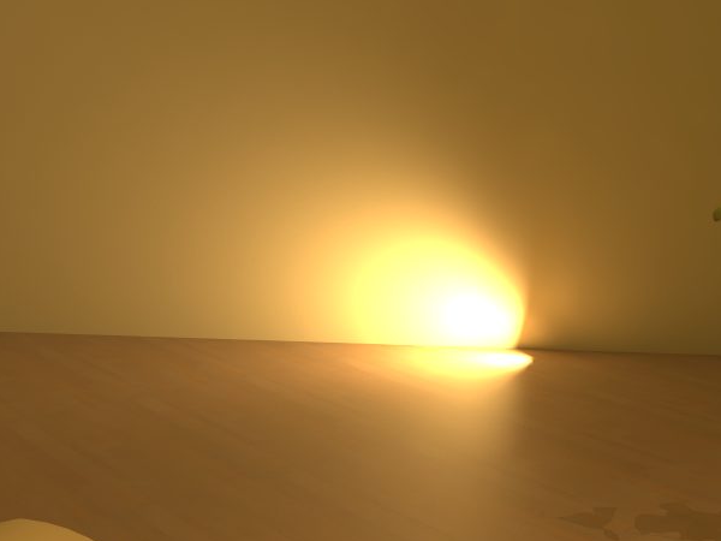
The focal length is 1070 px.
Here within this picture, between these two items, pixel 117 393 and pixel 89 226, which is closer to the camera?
pixel 117 393

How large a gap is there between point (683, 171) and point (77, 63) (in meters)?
2.22

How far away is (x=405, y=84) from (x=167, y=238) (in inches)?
41.6

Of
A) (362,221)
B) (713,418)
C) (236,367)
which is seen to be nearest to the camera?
(713,418)

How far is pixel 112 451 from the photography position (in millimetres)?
2848

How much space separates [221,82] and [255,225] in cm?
53

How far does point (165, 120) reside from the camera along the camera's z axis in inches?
156

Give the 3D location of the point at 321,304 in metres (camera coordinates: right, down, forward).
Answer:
(-0.15, 0.13, 4.00)

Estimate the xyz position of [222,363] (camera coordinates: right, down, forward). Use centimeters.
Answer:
(-48, 32, 372)

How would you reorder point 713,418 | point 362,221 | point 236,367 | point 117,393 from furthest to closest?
point 362,221, point 236,367, point 117,393, point 713,418

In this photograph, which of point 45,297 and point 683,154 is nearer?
point 683,154

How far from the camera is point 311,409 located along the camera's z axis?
10.5 feet

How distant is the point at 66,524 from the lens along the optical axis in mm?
2381

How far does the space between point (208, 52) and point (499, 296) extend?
1.38 meters

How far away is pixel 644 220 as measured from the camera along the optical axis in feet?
12.5

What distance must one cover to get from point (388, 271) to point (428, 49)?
0.81 metres

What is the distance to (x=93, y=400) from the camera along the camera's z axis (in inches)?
130

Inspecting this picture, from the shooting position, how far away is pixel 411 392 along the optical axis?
339 cm

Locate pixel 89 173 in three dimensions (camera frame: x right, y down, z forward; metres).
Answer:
(-1.01, -0.36, 4.02)

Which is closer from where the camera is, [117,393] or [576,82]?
[117,393]

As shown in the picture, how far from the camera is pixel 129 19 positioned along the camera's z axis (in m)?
3.90

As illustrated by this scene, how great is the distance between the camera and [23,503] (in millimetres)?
2504

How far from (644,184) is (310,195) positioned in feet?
3.96
